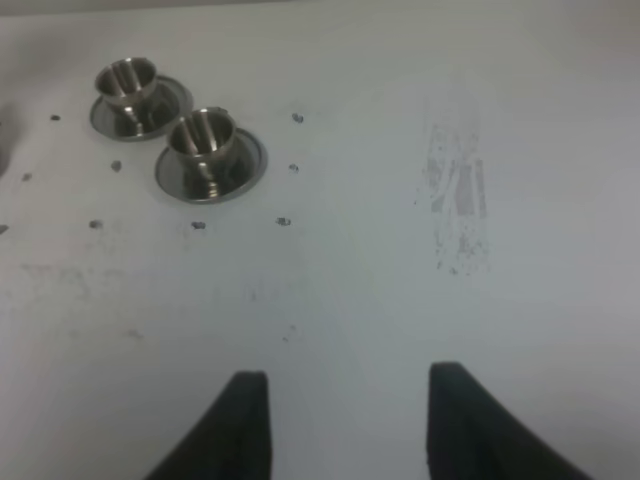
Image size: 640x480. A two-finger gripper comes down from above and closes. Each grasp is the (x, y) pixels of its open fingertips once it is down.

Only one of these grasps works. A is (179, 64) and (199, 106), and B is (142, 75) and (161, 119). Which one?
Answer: B

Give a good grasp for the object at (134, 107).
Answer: [[95, 114], [179, 87]]

